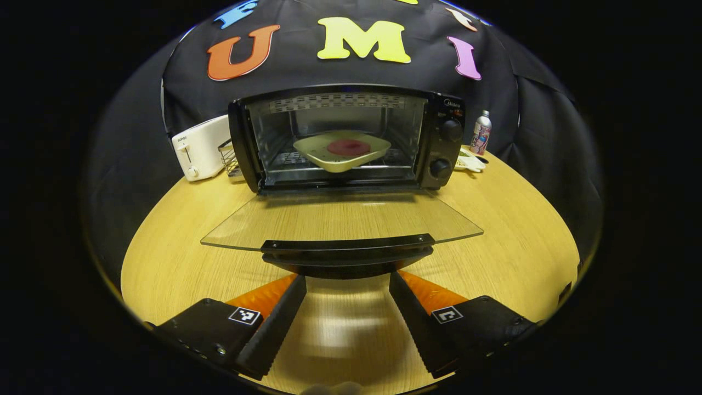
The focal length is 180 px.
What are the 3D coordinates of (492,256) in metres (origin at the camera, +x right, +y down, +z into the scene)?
(0.194, 0.085, 0.167)

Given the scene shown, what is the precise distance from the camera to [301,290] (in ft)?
0.416

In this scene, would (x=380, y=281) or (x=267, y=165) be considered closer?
(x=380, y=281)

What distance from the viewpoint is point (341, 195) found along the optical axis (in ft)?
0.902

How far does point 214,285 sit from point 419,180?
0.329m

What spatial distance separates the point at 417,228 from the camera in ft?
0.714

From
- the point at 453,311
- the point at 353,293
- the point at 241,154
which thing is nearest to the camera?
the point at 453,311

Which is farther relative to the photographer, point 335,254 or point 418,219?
point 418,219

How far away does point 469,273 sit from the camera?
0.155 m

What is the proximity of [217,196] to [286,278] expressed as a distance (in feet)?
0.908

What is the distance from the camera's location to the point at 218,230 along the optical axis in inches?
8.34

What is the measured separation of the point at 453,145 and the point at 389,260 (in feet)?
0.665

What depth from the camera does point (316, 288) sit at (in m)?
0.156

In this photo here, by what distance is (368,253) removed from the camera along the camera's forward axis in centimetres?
10.8

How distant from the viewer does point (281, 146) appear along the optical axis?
30.2cm

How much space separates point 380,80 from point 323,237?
572 millimetres

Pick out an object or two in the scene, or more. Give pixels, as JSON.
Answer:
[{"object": "glass door", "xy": [340, 218]}]

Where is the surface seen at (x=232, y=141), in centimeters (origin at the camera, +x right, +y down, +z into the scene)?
(-16.1, -9.2, 18.9)
